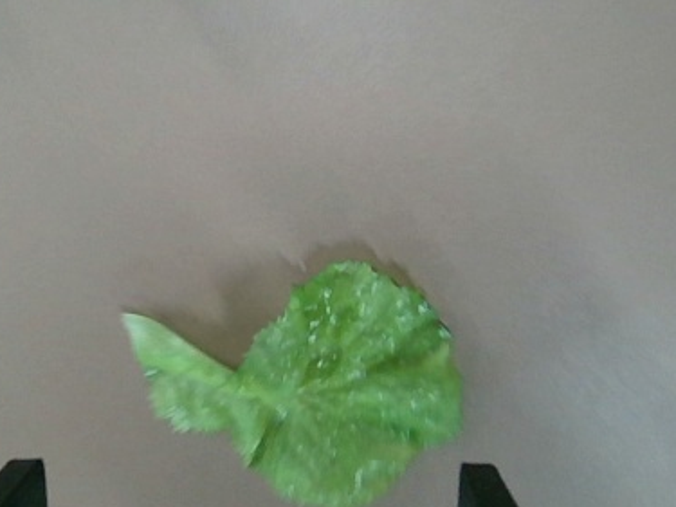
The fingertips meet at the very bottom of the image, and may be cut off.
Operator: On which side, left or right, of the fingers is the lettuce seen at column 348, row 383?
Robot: Right.
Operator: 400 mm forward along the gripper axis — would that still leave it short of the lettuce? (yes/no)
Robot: No.
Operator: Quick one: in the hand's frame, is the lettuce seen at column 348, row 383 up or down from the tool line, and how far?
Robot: 24 mm down.
